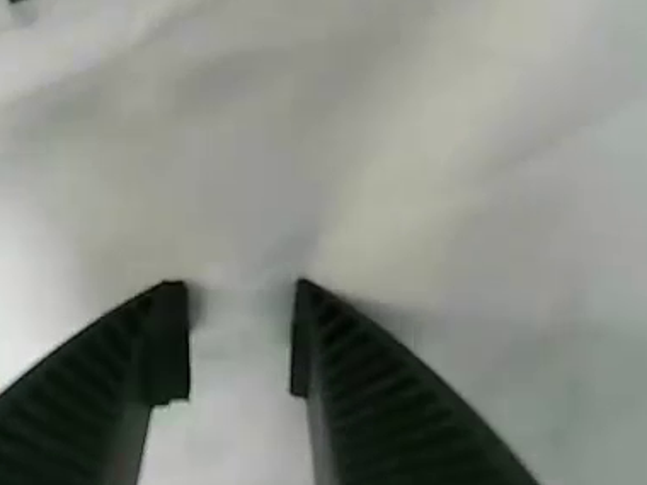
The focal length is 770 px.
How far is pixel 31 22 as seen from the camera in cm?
10.8

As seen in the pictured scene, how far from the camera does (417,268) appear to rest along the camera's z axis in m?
0.13

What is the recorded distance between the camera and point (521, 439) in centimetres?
13.9

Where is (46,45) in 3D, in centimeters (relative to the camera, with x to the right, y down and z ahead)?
(-4.1, -3.0, 11.0)

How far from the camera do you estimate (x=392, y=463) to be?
9.2 cm

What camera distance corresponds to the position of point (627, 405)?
139 mm

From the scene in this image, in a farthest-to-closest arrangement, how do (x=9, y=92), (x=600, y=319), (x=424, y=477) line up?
(x=600, y=319)
(x=9, y=92)
(x=424, y=477)

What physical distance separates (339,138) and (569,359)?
55 millimetres

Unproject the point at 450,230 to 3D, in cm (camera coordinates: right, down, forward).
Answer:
(2.1, -0.2, 12.9)

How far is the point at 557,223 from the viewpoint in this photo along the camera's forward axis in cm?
13.0

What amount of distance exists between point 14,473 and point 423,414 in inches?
1.95

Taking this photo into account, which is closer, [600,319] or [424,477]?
[424,477]

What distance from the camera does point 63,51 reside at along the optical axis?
111mm

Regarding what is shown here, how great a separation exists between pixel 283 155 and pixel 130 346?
0.123ft

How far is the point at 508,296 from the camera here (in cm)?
13.3

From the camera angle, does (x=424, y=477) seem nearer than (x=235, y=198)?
Yes

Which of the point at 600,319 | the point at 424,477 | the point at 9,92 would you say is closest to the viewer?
the point at 424,477

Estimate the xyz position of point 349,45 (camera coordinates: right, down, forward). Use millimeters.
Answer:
(4, -30, 115)

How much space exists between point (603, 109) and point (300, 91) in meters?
0.05

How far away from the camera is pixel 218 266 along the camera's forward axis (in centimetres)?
12.7

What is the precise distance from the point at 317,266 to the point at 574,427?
0.169ft

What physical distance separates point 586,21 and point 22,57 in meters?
0.09

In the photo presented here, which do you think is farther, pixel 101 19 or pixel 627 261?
pixel 627 261
